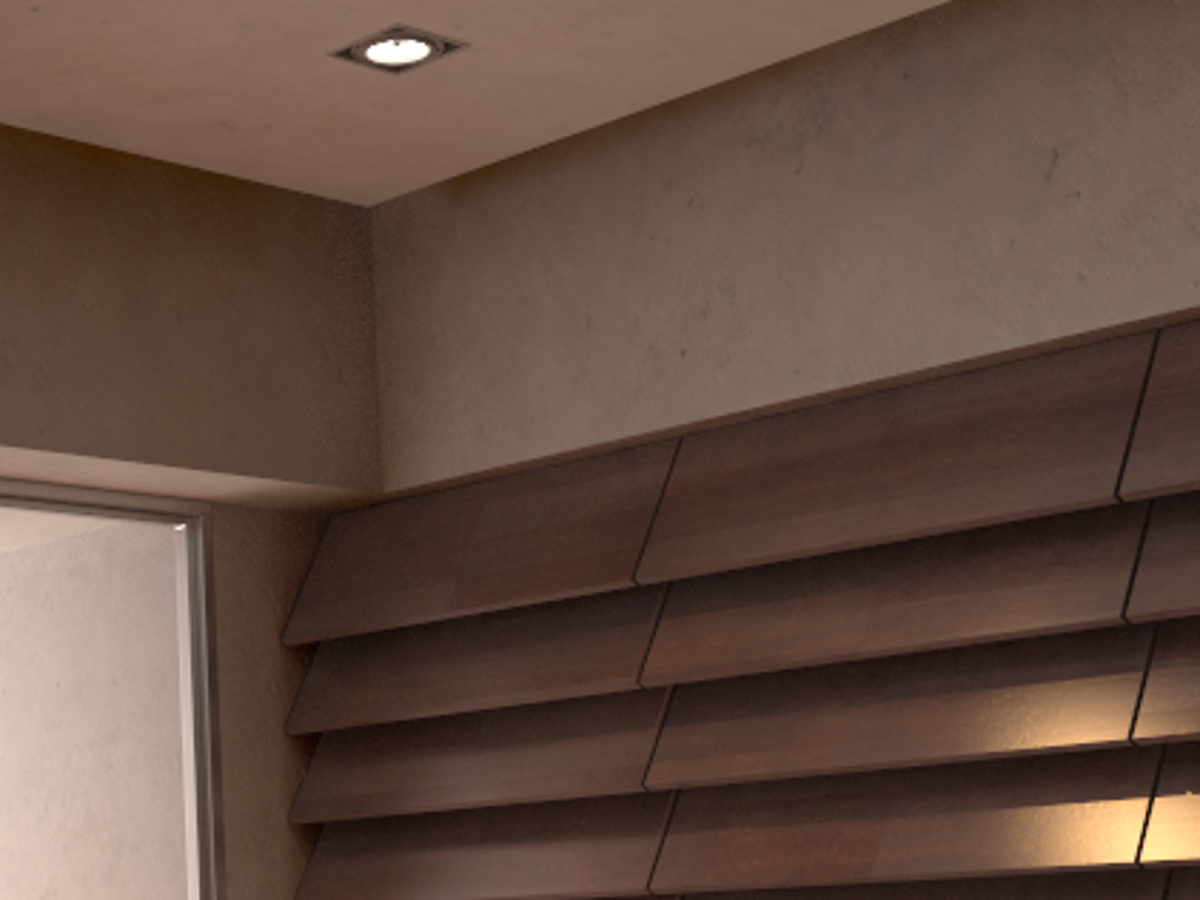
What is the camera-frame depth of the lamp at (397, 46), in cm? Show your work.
Opposite edges: (333, 53), (463, 43)
True size parallel to the image plane ≈ 20.9 cm
Size in the image = √((463 - 333)² + (53 - 43)²) = 130 px
Focal length ≈ 2530 px
Depth = focal length · true size / size in the image = 2530 · 20.9 / 130 = 406.7 cm
